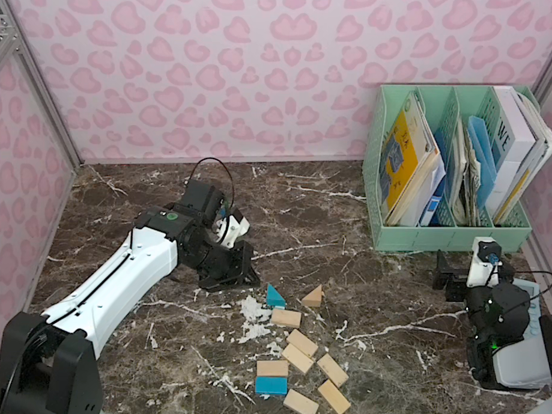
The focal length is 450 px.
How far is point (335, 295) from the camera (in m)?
0.976
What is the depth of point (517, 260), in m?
1.028
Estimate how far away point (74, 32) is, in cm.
99.1
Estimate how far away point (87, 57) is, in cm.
103.3
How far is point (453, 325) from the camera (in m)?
0.931
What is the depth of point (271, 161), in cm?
124.2
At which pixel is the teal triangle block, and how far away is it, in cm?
(275, 298), 94.9 cm
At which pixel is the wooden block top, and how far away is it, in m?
(280, 317), 0.934 m
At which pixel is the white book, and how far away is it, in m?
(534, 143), 0.898 m
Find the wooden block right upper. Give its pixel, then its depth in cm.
(329, 365), 86.9 cm
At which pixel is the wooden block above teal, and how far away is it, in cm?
(265, 368), 86.5 cm
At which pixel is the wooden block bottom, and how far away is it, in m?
(300, 404), 0.827 m
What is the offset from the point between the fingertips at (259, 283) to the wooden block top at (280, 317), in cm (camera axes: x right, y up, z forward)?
4.2, -9.3, 11.3
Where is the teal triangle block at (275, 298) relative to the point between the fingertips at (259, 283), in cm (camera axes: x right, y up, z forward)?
3.2, -5.7, 12.8
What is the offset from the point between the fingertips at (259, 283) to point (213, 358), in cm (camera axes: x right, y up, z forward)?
-9.2, -16.1, 6.7
